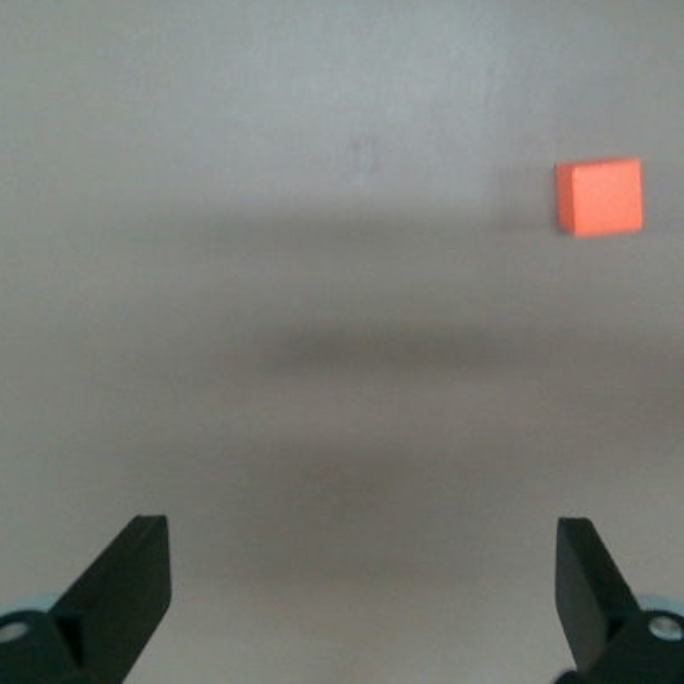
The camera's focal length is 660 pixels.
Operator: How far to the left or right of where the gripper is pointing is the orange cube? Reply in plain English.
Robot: Best guess: 14.8 cm right.
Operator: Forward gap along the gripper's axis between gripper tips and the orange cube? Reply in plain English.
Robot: Close to 31.8 cm.
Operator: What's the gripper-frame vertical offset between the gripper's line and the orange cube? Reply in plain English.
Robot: 10.0 cm up relative to the gripper axis.
